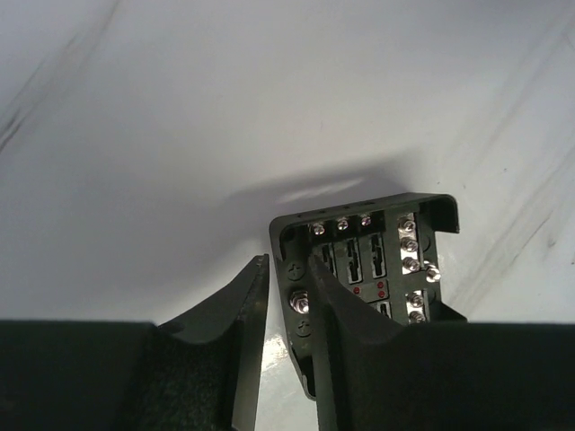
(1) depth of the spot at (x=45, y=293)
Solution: Maybe 6.5 in.
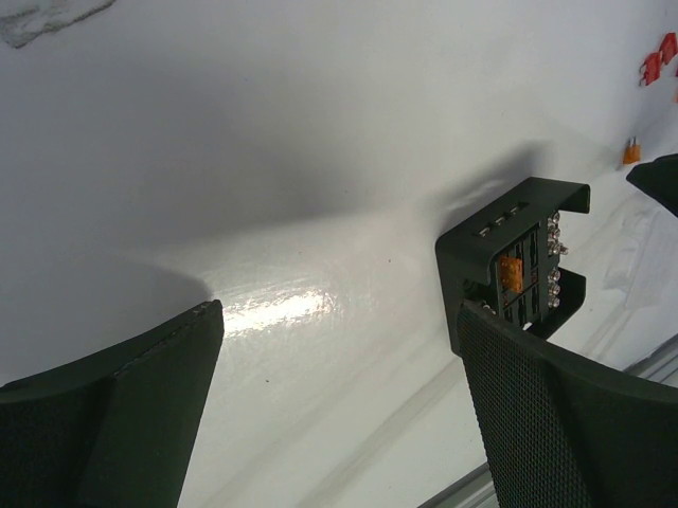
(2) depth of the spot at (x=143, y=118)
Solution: Maybe 4.8 in.
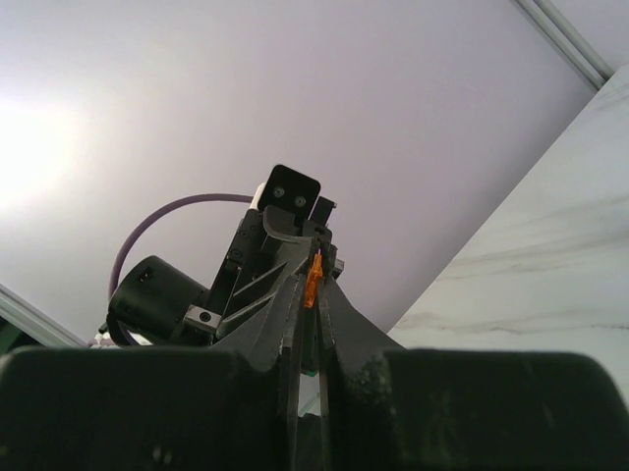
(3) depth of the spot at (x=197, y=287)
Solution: Maybe 11.7 in.
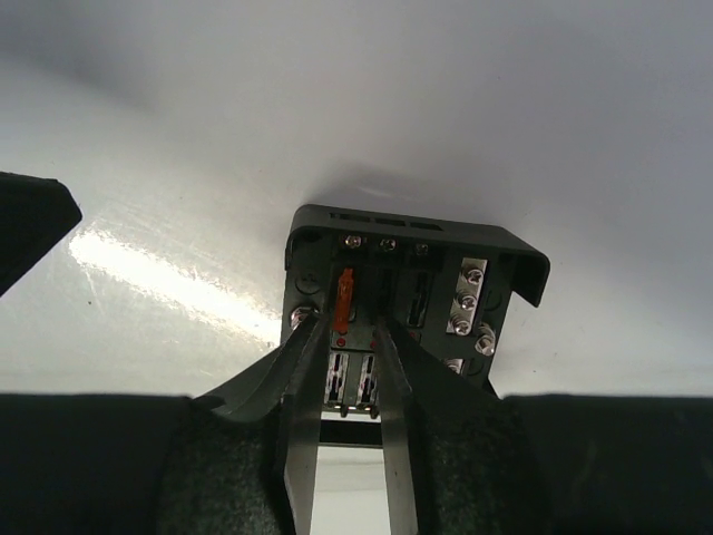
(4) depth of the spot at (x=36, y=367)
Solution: Maybe 7.2 in.
